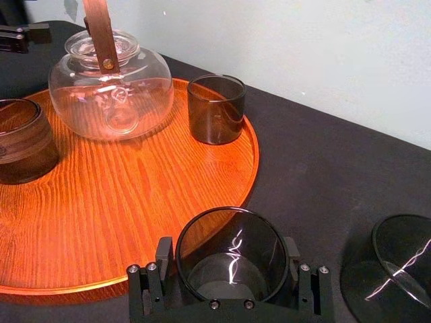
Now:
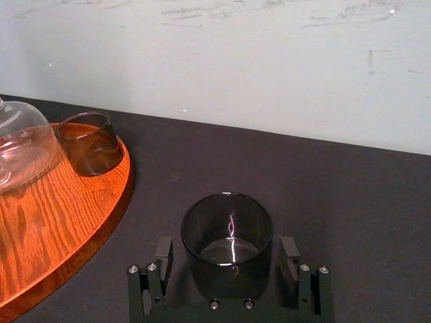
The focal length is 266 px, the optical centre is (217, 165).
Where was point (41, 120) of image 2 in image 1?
[165, 73]
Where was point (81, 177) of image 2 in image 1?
[198, 143]
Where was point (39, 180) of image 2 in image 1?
[154, 135]
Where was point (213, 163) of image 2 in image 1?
[343, 163]
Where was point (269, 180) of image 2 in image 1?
[414, 199]
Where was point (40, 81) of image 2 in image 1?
[147, 28]
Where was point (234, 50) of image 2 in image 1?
[402, 38]
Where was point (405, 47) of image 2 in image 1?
out of view
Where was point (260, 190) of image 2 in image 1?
[406, 210]
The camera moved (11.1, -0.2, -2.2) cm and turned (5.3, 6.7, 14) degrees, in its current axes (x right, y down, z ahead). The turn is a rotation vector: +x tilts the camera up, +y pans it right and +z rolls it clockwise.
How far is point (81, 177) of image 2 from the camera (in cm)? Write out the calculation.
In image 1: (198, 143)
Lens distortion: small
Corrected for the turn = (198, 143) rotated by (-5.3, -6.7, -14) degrees = (165, 176)
Shift in x = 165 - 81 = 84 px
Pixels from centre = 165 - 217 = -52 px
Depth = (focal length * move right - pixels from centre * move ahead) / shift = (266 * 11.1 - (-52) * (-2.2)) / 84 = (2952.6 - 114.4) / 84 = 2838.2 / 84 = 33.8 cm
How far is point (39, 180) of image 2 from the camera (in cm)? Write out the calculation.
In image 1: (154, 135)
Lens distortion: small
Corrected for the turn = (154, 135) rotated by (-5.3, -6.7, -14) degrees = (118, 179)
Shift in x = 118 - 39 = 79 px
Pixels from centre = 118 - 217 = -99 px
Depth = (focal length * move right - pixels from centre * move ahead) / shift = (266 * 11.1 - (-99) * (-2.2)) / 79 = (2952.6 - 217.8) / 79 = 2734.8 / 79 = 34.6 cm
